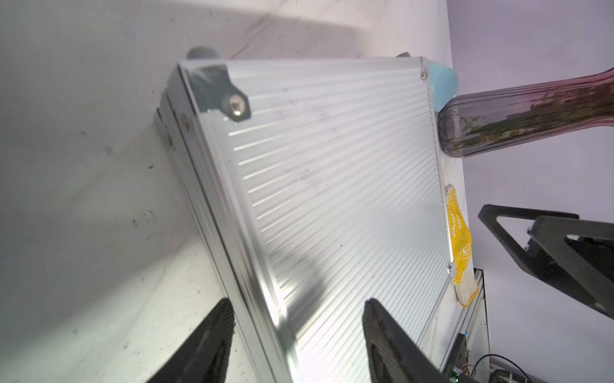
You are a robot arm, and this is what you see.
- how far apart the spot at (155, 16) and the spot at (178, 317)
(Unit: centimetres) Round it.
= 15
- Range to the spot at (303, 168) in centimetres? Round it.
= 9
- So how far away from us is the spot at (178, 317) in this picture in centimetres? Round it.
= 12
